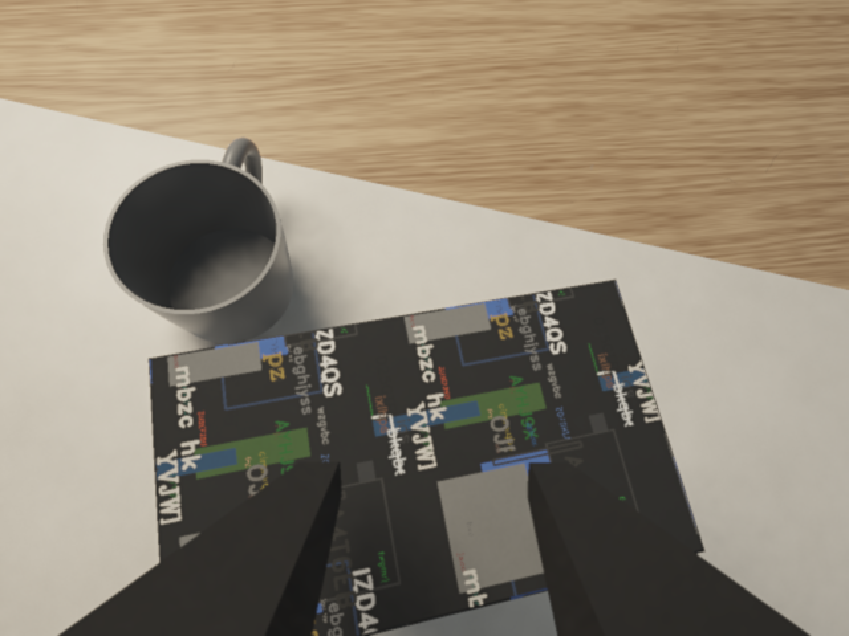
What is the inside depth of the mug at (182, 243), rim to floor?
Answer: 0.062 m
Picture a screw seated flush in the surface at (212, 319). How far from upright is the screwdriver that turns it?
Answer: 87 degrees
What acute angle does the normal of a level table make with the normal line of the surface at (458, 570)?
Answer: 0 degrees
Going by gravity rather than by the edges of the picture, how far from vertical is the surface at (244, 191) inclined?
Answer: 3 degrees
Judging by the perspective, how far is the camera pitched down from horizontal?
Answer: 72 degrees
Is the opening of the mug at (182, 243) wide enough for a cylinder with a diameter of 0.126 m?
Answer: No
